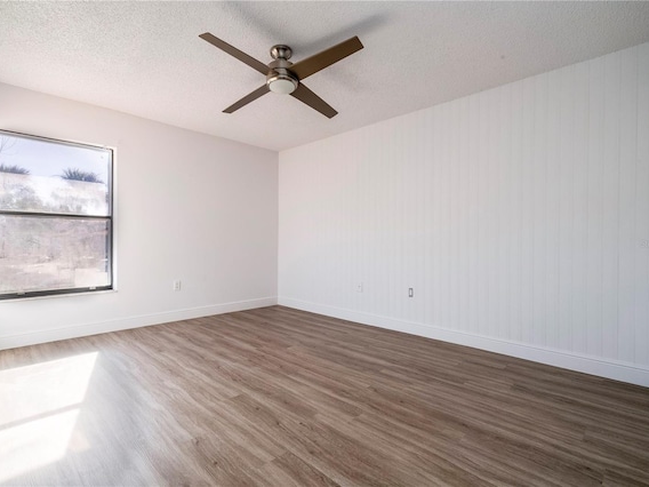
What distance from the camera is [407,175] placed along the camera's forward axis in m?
4.02

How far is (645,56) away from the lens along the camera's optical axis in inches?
102

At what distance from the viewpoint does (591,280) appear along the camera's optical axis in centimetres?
283

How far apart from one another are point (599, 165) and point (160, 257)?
16.0 feet

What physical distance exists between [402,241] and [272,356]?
2.09 meters

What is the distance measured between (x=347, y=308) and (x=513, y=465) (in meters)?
3.07

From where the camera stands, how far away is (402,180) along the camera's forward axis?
4.07 meters

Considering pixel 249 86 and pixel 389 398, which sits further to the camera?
pixel 249 86

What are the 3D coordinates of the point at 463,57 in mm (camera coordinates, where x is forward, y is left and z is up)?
(2769, -1181, 1585)

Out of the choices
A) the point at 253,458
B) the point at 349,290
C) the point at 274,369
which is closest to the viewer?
the point at 253,458

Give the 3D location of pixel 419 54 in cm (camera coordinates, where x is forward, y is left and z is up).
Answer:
(271, -80, 158)

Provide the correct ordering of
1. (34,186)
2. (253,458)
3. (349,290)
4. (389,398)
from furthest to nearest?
(349,290), (34,186), (389,398), (253,458)

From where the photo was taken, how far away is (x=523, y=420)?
80.9 inches

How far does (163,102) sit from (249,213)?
83.0 inches

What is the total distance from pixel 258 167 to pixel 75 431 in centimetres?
432

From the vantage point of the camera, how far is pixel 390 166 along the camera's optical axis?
13.7 ft

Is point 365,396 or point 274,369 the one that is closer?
point 365,396

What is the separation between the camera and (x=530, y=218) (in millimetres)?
3136

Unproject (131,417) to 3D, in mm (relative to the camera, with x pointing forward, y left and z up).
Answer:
(1971, 1208, -1091)

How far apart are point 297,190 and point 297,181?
0.15 m

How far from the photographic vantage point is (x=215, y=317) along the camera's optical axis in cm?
463

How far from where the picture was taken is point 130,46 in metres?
2.53
